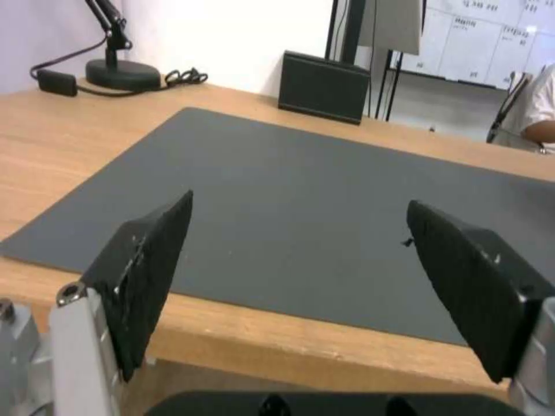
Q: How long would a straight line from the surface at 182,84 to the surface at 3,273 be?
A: They're about 0.579 m apart.
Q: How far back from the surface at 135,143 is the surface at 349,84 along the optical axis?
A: 0.264 m.
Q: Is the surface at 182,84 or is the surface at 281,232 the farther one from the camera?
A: the surface at 182,84
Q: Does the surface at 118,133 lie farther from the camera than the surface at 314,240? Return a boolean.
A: true
